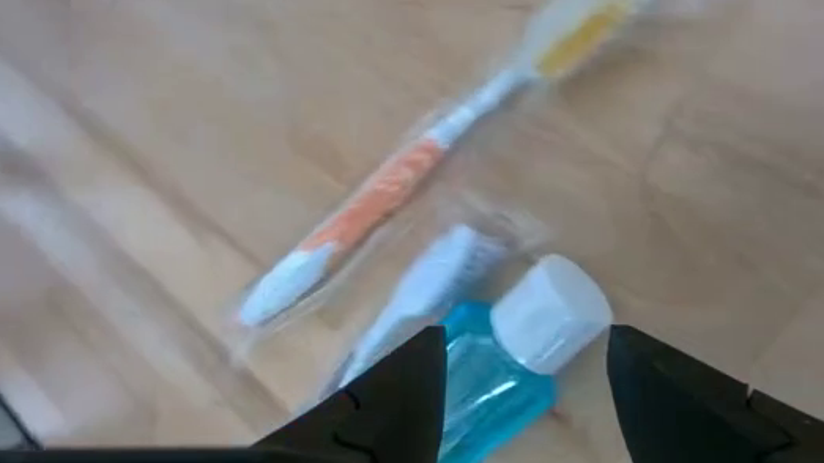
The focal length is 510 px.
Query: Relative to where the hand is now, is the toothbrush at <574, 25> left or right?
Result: right
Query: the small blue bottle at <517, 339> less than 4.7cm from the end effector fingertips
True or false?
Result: true
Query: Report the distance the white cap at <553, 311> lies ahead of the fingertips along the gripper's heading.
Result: 2.1cm
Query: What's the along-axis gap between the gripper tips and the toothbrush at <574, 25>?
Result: 4.2cm
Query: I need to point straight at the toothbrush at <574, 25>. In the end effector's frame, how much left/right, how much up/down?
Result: right: 1.3cm, then up: 6.5cm
